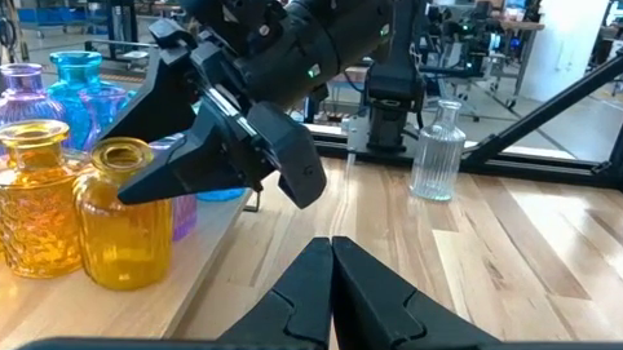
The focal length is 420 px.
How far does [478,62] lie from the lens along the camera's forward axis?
1.698 m

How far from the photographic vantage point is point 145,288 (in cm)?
28.6

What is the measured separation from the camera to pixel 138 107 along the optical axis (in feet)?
0.900

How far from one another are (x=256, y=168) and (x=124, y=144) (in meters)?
0.095

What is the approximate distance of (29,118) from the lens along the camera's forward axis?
0.326 meters

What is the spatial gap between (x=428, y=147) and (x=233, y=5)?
0.408 metres

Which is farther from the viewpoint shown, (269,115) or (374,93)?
(374,93)

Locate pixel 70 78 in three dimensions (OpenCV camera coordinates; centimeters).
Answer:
(-22.9, -9.2, 38.9)

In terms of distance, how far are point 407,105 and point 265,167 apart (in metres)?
0.451

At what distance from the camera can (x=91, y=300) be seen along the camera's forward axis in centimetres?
27.0

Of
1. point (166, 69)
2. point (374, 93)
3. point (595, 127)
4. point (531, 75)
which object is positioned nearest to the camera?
point (166, 69)

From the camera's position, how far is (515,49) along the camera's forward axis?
437.5cm

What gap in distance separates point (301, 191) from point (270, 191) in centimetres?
34.0

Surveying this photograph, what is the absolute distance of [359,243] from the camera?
1.489 ft

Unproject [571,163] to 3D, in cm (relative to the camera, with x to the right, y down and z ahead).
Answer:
(43.1, -1.9, 70.6)

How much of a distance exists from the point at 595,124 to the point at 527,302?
3994 mm

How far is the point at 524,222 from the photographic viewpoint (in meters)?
0.535

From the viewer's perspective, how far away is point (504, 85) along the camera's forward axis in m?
4.592

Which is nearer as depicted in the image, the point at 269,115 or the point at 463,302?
the point at 269,115

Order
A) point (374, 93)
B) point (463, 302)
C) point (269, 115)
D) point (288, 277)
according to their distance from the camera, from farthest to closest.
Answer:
1. point (374, 93)
2. point (463, 302)
3. point (269, 115)
4. point (288, 277)

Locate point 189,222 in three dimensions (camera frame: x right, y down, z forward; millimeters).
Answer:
(-107, 42, 360)

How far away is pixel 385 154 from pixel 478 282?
308 mm

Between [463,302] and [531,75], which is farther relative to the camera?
[531,75]
